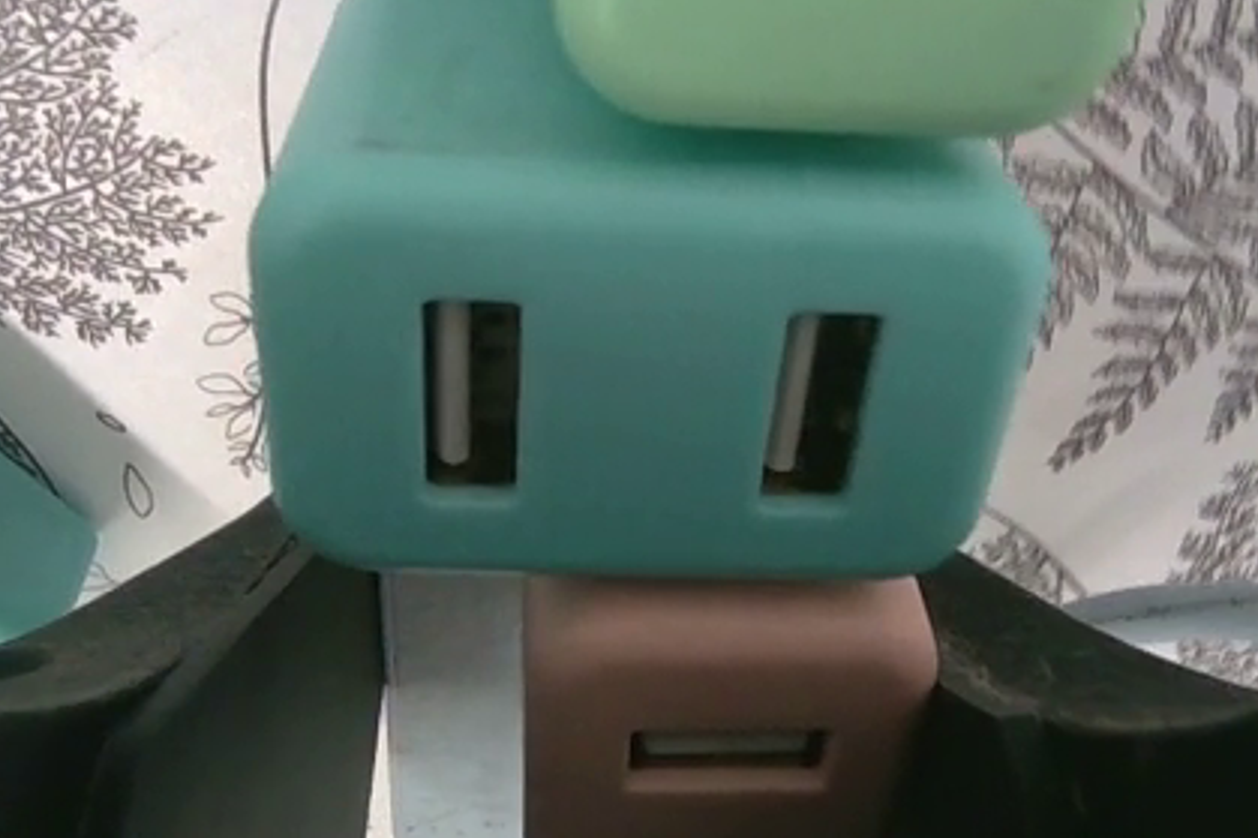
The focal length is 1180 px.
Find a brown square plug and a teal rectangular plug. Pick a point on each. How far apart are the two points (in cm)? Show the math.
Brown square plug: at (719, 725), depth ≈ 7.9 cm
Teal rectangular plug: at (571, 334), depth ≈ 6.5 cm
Difference across the image ≈ 2.8 cm
Depth difference = 7.9 − 6.5 = 1.4 cm
Distance = √(difference across the image² + depth difference²) = √(2.8² + 1.4²) = 3.1 cm
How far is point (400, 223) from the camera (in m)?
0.061
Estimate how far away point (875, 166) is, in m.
0.064
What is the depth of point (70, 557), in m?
0.146
